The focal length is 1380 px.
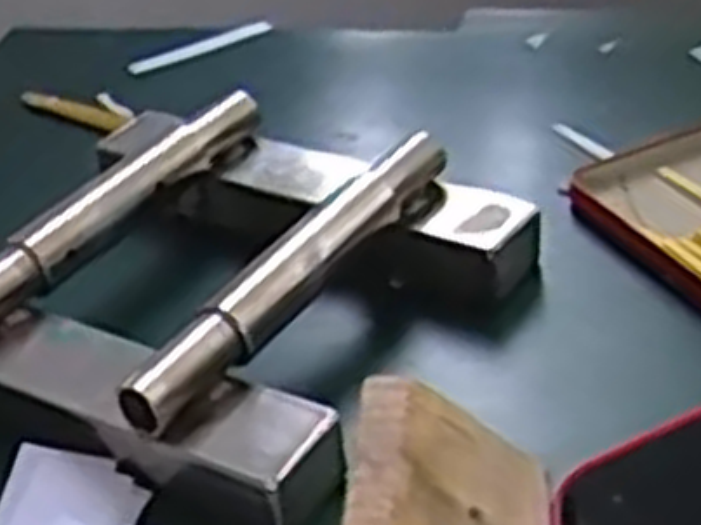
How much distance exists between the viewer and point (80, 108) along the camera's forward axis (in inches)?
25.75

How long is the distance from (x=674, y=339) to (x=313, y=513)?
17.3 centimetres

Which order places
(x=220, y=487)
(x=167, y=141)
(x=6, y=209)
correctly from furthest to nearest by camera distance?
(x=6, y=209), (x=167, y=141), (x=220, y=487)

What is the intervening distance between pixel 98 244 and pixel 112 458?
0.319ft

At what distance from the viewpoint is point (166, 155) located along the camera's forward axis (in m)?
0.540

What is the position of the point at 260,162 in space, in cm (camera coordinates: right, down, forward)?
(-3.7, -4.1, 56.3)

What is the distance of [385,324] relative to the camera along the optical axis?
0.527m

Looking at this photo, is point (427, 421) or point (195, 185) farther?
point (195, 185)

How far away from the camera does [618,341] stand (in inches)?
21.72

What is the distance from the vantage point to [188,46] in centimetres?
72.2

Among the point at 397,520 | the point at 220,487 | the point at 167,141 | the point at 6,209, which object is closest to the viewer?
the point at 397,520

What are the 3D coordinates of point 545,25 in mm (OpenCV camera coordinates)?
(100, -122, 711)

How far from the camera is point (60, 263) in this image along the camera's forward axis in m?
0.494

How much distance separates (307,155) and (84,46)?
0.647ft

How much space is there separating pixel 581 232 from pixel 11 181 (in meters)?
0.275

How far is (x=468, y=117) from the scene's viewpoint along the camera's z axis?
2.323 ft

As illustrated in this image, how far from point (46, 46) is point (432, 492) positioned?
1.426 feet

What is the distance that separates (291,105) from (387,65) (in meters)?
0.054

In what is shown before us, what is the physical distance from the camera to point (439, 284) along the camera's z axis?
1.698ft

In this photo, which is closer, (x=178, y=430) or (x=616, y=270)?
(x=178, y=430)

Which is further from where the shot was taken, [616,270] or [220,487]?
[616,270]

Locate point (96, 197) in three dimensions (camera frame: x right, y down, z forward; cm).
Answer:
(-9.6, -2.5, 51.7)

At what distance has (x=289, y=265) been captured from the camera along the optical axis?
0.461 m
